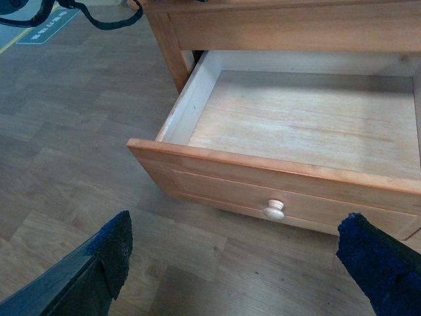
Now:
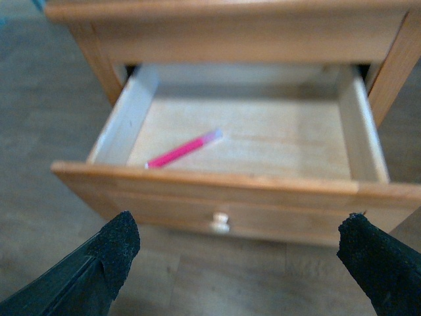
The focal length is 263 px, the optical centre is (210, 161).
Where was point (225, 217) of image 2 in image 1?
[281, 205]
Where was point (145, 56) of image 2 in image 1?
[214, 44]
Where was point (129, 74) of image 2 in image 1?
[196, 60]
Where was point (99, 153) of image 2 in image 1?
[166, 134]
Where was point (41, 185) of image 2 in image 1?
[107, 159]
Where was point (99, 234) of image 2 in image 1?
on the gripper
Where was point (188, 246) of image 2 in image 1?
[236, 229]
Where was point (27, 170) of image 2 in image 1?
[97, 144]
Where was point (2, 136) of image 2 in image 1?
[78, 112]
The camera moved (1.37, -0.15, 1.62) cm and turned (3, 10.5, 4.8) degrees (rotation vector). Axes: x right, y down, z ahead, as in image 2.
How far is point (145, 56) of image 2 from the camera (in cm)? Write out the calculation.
In image 1: (214, 44)
Lens distortion: small
Corrected for the turn = (214, 44) rotated by (-3, -10.5, -4.8) degrees = (157, 60)
Disparity in x = 157 - 145 = 12 px
Pixels from centre = 157 - 210 = -53 px
Depth = (focal length * move right - pixels from centre * move ahead) / disparity = (263 * 1.37 - (-53) * 1.62) / 12 = (360.31 - (-85.86)) / 12 = 446.17 / 12 = 37.2 cm
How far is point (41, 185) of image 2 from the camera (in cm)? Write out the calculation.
In image 1: (107, 159)
Lens distortion: small
Corrected for the turn = (107, 159) rotated by (-3, -10.5, -4.8) degrees = (47, 185)
Disparity in x = 47 - 41 = 6 px, too small to triangulate
Depth ≈ 80.2 cm
